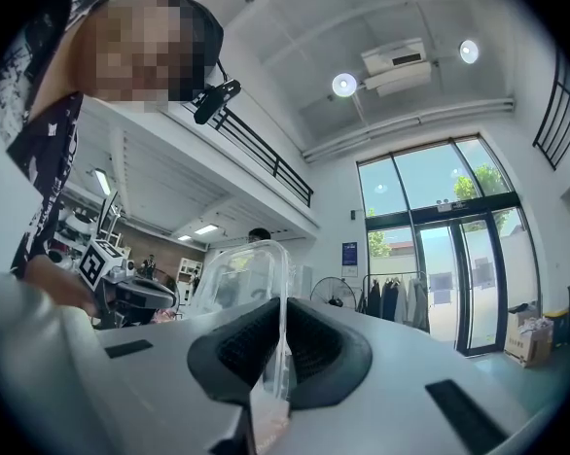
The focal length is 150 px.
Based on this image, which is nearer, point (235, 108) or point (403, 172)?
point (235, 108)

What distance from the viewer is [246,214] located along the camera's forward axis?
134.41 inches

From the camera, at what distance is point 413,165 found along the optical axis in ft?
9.112

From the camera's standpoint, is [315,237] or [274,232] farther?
[274,232]

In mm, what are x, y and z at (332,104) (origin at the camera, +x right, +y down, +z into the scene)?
(1380, -3618, 3481)

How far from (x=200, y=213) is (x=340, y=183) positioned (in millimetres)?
3639

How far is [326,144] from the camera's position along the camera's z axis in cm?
374.1

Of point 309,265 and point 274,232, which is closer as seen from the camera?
point 309,265

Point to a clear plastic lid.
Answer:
[233,275]

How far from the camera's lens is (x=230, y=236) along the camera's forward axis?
534.9 centimetres

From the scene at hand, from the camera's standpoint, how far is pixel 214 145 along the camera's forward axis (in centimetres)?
159.5

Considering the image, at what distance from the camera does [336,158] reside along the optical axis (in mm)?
4036

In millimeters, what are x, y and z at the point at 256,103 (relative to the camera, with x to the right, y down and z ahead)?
(-715, -3094, 3007)

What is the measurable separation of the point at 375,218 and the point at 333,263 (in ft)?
4.609

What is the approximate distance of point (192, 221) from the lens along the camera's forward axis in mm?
3627

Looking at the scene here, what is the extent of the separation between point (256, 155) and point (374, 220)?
2.827 metres

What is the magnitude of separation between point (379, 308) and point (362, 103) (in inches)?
195.79

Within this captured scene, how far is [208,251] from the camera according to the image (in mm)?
6907
